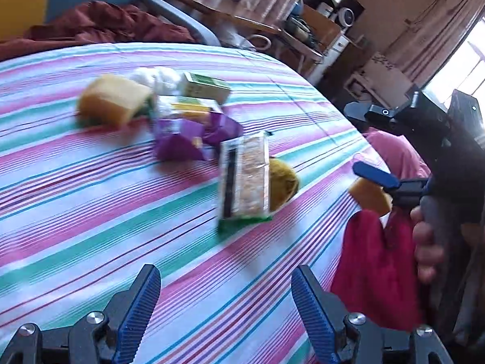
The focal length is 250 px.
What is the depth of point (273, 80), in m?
0.549
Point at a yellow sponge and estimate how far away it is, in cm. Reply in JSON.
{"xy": [112, 100], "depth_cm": 22.6}
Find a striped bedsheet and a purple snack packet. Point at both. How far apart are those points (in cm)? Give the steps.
Striped bedsheet: at (35, 215), depth ~ 15.8 cm
Purple snack packet: at (177, 138), depth ~ 24.0 cm
Offset in the image plane ~ 12.8 cm
Depth offset = 24.0 - 15.8 = 8.2 cm
Straight-line distance = sqrt(offset in the image plane**2 + depth offset**2) = sqrt(12.8**2 + 8.2**2) = 15.2 cm
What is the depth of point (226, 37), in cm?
95.2
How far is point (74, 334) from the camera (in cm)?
6.2
